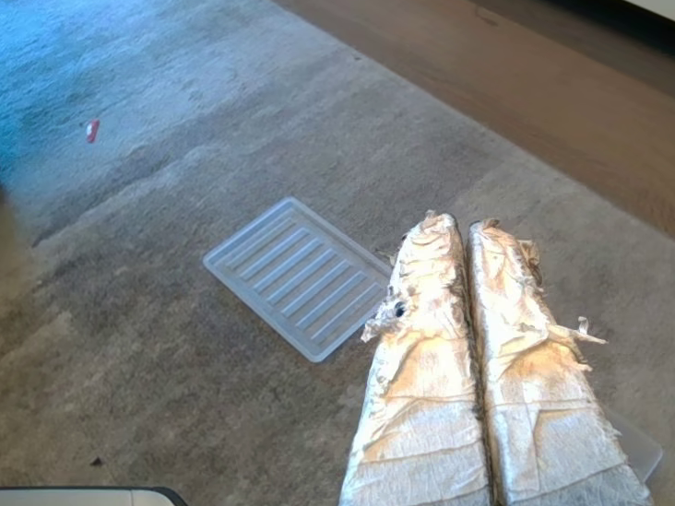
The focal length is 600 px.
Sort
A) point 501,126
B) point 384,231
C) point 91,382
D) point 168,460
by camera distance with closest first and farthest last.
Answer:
point 168,460 → point 91,382 → point 384,231 → point 501,126

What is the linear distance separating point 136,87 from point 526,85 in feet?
2.59

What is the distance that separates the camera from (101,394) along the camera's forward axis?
83.4cm

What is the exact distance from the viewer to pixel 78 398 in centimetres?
83.6

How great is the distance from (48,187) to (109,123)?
17.9cm

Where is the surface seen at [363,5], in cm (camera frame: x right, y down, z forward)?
(6.3, -57.3, 139.5)

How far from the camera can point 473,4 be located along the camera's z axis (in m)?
1.35

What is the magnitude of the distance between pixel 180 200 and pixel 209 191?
5.1cm

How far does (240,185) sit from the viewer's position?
105.5 cm

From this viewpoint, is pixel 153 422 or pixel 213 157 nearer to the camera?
pixel 153 422

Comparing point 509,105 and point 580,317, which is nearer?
point 580,317

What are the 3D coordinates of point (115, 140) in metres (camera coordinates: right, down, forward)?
(-0.412, -0.210, 1.176)

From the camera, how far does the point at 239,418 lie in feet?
2.56

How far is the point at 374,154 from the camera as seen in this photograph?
1.06 meters

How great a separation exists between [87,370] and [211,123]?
528 millimetres

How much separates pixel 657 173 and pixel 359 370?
0.61 meters

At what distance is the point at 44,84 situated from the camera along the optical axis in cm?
132.5

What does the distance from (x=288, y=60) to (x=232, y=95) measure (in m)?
0.15

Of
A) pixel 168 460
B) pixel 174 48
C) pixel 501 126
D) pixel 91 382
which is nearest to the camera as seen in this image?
pixel 168 460

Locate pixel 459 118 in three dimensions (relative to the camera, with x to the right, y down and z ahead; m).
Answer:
(0.228, -0.251, 1.096)

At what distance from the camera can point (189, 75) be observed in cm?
128.6

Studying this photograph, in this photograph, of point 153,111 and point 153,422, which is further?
point 153,111

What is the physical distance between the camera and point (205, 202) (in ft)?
3.41
